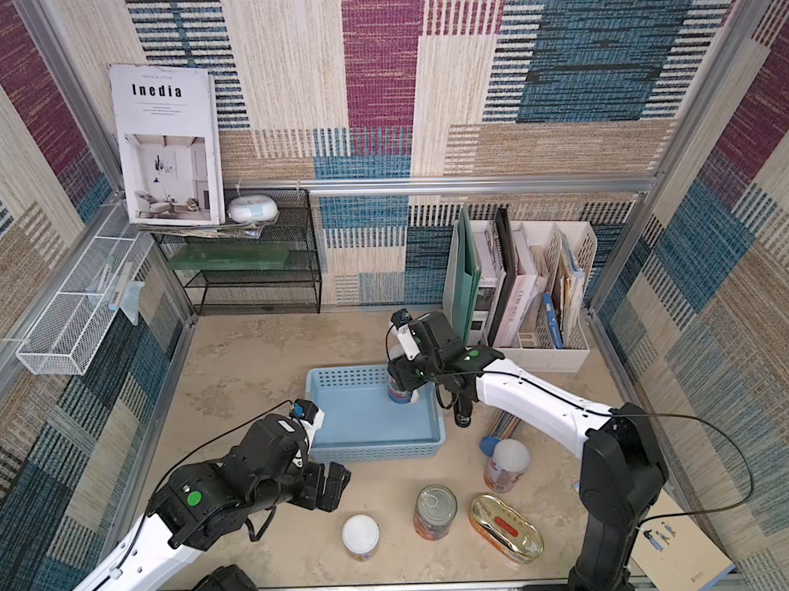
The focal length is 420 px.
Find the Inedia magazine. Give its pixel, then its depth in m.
(170, 135), 0.783 m
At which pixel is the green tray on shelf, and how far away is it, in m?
(250, 256), 1.036 m
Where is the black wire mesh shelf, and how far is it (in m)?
(294, 289), 1.214 m
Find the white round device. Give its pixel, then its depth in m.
(248, 208), 0.870 m
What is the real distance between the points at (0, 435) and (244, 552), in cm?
44.8
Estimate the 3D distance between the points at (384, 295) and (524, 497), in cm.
65.3
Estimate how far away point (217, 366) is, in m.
1.122
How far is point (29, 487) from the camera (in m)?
0.700
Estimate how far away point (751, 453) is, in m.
0.759
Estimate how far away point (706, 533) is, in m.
0.849
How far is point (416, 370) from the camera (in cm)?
78.3
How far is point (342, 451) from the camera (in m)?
0.908
